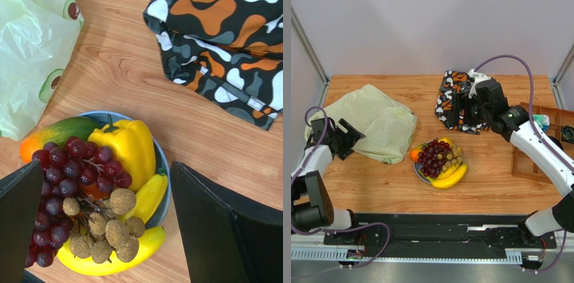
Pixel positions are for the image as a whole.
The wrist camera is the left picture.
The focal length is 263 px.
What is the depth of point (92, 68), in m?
0.41
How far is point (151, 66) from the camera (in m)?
0.38
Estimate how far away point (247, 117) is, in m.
0.33
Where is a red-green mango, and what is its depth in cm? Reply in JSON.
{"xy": [57, 134], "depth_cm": 34.5}
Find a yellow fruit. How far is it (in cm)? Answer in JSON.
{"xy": [124, 146], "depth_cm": 30.4}
